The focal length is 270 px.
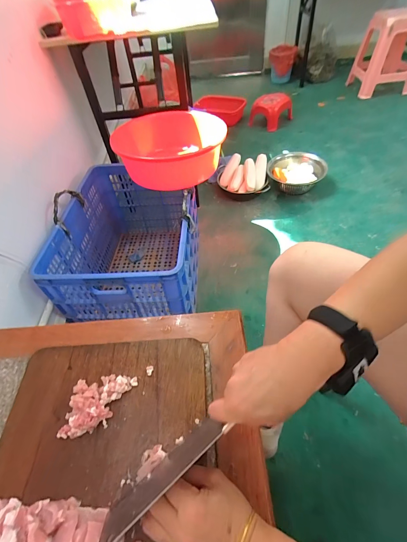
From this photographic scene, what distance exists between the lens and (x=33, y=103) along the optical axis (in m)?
1.065

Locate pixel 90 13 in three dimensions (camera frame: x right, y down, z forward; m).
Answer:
(-0.346, -0.787, 0.822)

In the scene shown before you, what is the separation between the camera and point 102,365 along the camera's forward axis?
1.453 ft

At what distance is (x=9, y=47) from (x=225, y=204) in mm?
1034

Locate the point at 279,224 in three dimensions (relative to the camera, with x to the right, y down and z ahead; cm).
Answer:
(37.8, -23.0, 133.7)

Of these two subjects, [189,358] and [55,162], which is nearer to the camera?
[189,358]

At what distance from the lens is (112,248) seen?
126.9 cm

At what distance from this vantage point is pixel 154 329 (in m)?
0.518

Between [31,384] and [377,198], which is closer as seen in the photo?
[31,384]

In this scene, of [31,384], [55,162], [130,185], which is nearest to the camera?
[31,384]

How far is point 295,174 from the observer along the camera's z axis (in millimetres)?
1480

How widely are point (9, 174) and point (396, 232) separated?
1.800 m

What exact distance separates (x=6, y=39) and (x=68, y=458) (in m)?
1.210

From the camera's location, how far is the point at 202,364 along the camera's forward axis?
438 millimetres

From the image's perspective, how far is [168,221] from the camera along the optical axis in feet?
4.396

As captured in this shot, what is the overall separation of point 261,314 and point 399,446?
0.544 meters

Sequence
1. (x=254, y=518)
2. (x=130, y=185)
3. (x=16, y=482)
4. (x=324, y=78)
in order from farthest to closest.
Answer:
(x=324, y=78) → (x=130, y=185) → (x=16, y=482) → (x=254, y=518)

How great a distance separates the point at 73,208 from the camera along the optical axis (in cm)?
94.6

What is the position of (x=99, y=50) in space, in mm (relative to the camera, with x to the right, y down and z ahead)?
(-381, -808, 984)

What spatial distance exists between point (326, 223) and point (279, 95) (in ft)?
3.393

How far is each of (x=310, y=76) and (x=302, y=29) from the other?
0.362 meters

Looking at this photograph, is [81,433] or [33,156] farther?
[33,156]

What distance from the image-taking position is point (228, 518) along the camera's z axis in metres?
0.278
